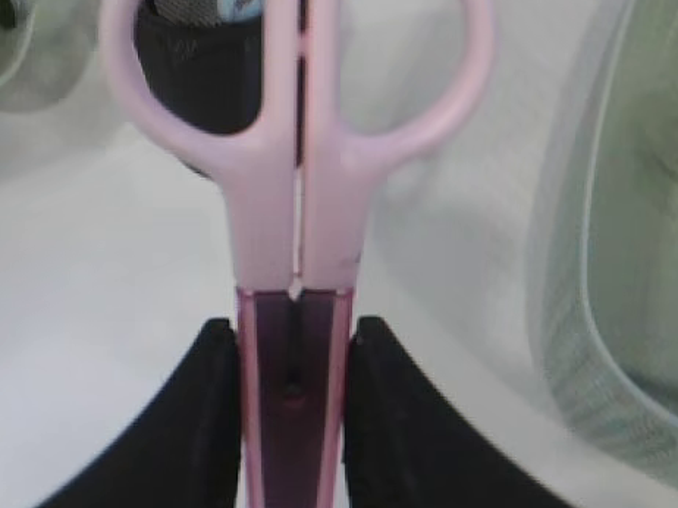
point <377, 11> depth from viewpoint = 36 cm
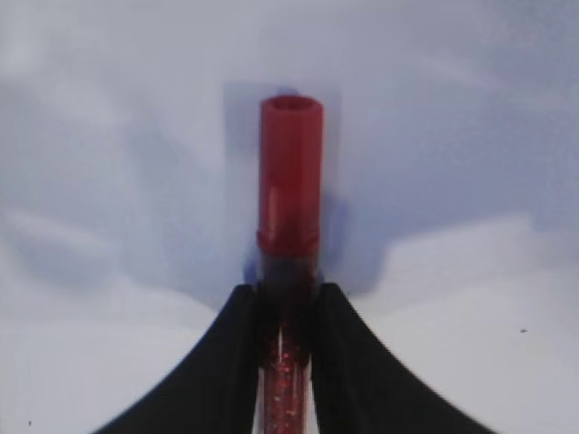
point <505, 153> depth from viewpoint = 10 cm
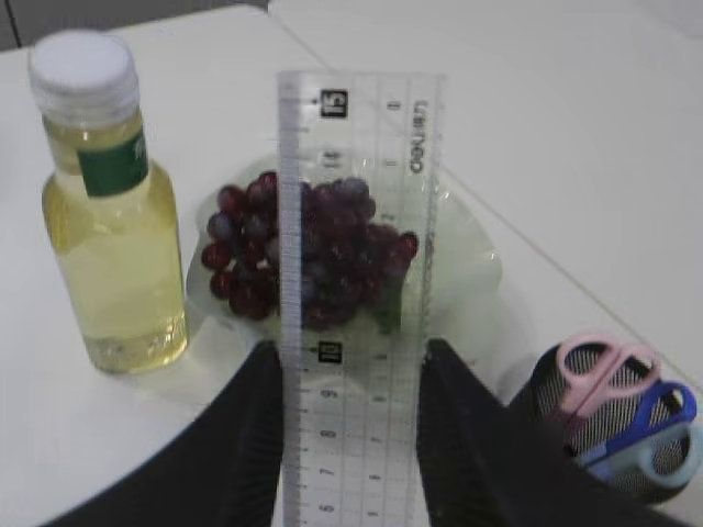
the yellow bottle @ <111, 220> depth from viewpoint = 27 cm
